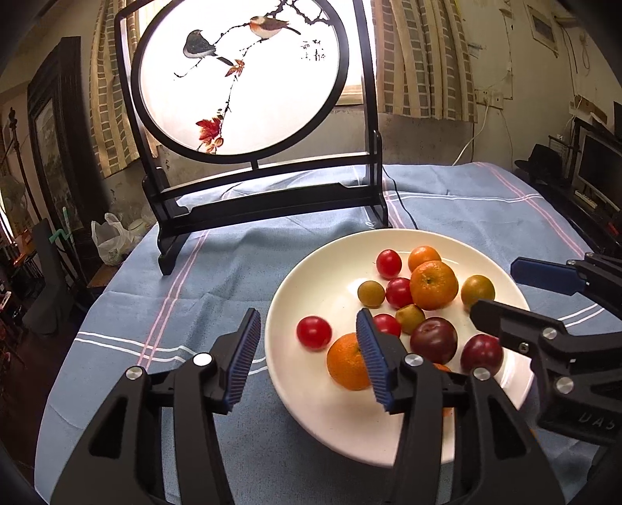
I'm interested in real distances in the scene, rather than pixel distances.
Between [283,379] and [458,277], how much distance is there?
0.215 m

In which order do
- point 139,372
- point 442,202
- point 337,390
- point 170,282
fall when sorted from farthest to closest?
point 442,202
point 170,282
point 337,390
point 139,372

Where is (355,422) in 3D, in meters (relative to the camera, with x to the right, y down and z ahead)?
(0.035, 0.122, 0.141)

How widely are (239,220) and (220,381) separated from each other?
31.6 cm

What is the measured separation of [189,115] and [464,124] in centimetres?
109.1

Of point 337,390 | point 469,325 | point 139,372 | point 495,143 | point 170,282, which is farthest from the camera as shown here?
point 495,143

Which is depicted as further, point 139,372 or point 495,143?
point 495,143

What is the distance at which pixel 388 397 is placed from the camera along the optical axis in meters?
0.066

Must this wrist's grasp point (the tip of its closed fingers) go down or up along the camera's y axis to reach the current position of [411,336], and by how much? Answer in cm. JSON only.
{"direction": "down", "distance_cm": 2.9}

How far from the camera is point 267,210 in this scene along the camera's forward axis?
0.355 m

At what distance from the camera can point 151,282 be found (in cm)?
31.0

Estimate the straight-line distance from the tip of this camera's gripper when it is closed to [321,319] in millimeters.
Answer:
73

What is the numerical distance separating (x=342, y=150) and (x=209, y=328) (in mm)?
926

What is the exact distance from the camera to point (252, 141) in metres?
0.293

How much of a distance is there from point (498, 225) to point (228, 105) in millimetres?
455

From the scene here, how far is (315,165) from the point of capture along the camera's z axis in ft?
1.035

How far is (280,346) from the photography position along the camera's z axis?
18.4 cm

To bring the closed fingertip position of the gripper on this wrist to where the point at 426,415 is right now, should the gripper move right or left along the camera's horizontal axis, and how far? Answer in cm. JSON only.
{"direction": "right", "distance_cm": 3.4}

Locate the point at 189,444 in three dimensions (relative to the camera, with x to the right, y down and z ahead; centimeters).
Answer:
(-3.0, 4.8, 4.0)

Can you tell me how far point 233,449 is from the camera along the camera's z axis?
0.134 metres

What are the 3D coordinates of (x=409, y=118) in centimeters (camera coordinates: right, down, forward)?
(43.3, -58.2, 82.9)

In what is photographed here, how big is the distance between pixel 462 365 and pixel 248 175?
33.6 cm

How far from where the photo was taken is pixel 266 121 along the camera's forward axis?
0.279 meters

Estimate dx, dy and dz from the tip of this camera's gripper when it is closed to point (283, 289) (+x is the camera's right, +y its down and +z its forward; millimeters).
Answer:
(-23, -2, 95)

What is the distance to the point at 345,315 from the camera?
0.225 meters

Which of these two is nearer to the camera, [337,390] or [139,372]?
[139,372]

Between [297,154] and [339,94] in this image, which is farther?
[297,154]
